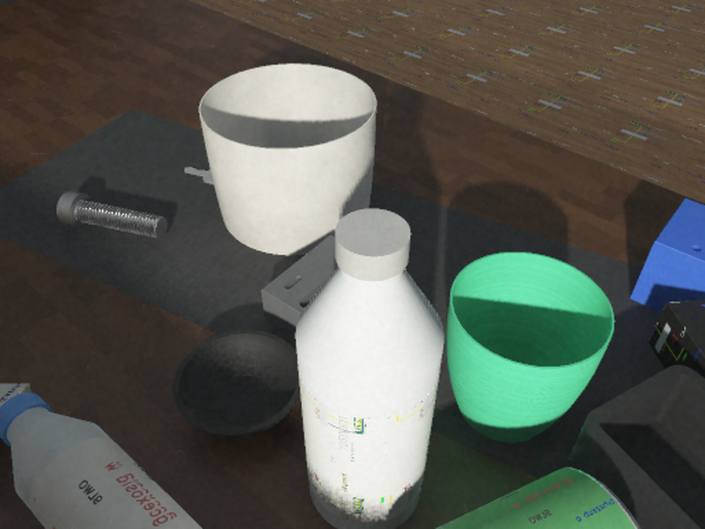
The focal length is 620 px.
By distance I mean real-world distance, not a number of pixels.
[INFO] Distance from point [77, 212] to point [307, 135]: 22.1cm
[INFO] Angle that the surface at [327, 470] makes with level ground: 90 deg
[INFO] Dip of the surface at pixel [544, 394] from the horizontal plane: 87 deg
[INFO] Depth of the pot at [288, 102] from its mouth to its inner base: 10.4cm
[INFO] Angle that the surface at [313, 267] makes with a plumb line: 90 deg
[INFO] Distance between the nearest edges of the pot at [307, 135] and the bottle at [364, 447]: 17.3cm
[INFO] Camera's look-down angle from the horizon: 42 deg
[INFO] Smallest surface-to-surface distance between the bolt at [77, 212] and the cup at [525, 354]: 27.0cm
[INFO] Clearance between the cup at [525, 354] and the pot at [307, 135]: 14.9cm
